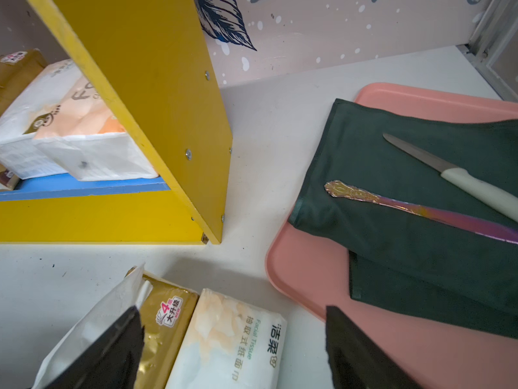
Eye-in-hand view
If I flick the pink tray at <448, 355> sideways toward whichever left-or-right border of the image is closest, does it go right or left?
Right.
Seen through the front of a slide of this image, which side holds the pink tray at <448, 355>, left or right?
Right.
